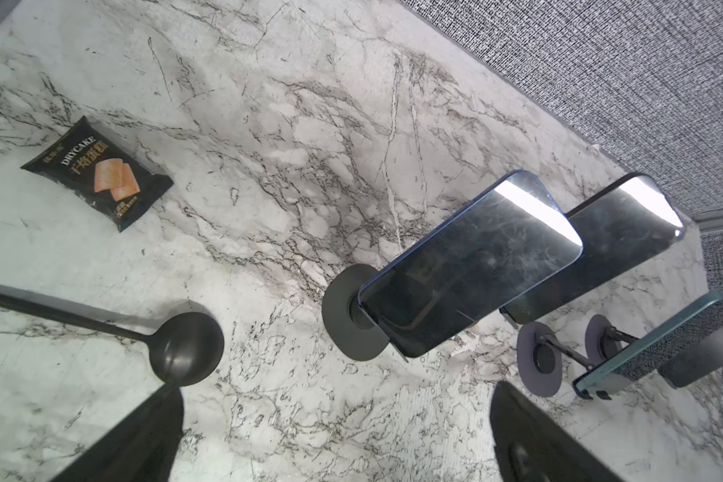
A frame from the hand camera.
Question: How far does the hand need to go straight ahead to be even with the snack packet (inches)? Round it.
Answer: Around 6in

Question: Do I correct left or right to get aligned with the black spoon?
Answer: Left

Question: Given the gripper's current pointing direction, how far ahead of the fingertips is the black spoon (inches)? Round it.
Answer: Around 4in

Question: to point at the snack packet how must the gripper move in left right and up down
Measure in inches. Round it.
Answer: Left 7in and up 1in

